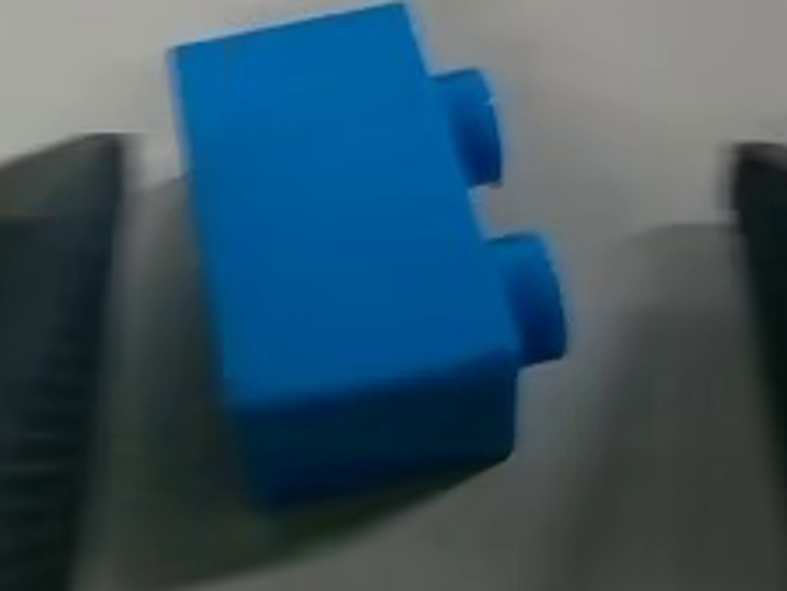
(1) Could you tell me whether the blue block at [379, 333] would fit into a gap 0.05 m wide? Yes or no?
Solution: yes
